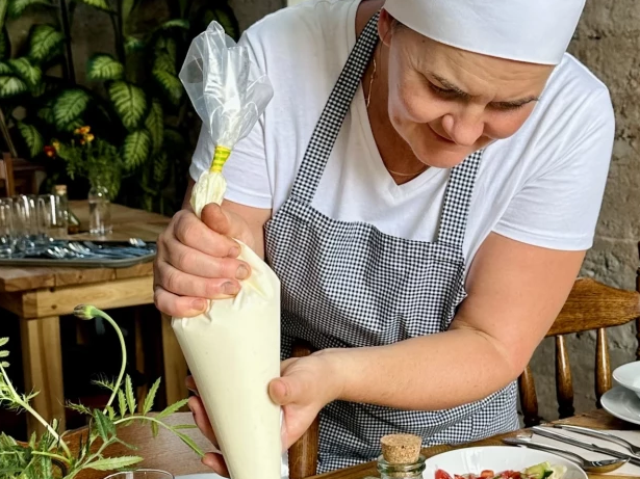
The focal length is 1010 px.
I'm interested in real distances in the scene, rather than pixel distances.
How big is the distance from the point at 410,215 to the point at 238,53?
23.2 inches

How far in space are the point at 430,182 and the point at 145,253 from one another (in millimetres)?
1653

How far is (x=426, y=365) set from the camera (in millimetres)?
1330

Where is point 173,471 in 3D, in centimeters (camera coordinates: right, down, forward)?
(-21, 33, 145)

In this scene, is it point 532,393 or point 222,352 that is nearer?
point 222,352

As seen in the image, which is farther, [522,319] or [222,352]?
[522,319]

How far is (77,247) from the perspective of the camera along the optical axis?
318 centimetres

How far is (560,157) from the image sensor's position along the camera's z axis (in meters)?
1.52

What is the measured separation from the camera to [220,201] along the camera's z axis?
105 cm

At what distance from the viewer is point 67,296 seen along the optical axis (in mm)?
2947

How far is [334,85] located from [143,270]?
1.57 m

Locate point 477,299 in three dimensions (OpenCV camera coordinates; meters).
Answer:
(0.23, 0.09, 1.46)

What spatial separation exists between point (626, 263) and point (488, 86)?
173cm

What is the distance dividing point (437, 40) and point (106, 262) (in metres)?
1.89

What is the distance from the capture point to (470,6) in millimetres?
1247

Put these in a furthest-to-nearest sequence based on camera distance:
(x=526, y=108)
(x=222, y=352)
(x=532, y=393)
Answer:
(x=532, y=393) → (x=526, y=108) → (x=222, y=352)

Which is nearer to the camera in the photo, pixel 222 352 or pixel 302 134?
pixel 222 352

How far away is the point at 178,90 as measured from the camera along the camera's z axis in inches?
217

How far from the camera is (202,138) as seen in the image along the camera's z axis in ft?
4.73

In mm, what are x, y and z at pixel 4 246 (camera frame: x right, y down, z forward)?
(-997, 23, 3216)

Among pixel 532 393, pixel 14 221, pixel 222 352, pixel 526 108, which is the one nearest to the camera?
pixel 222 352

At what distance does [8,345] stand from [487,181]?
2596mm

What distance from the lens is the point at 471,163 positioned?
1.56 m
